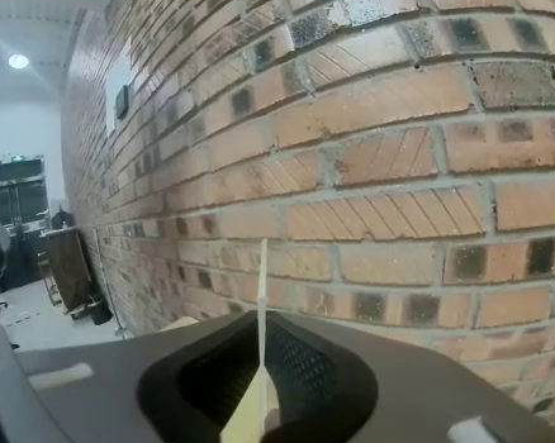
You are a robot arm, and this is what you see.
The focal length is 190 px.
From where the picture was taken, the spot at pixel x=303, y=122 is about 22cm away.
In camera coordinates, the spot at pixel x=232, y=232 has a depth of 32cm.
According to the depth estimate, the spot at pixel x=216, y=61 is 26cm from the camera.
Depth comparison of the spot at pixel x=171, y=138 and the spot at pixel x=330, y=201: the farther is the spot at pixel x=171, y=138.
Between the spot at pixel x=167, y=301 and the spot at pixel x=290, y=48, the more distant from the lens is the spot at pixel x=167, y=301.
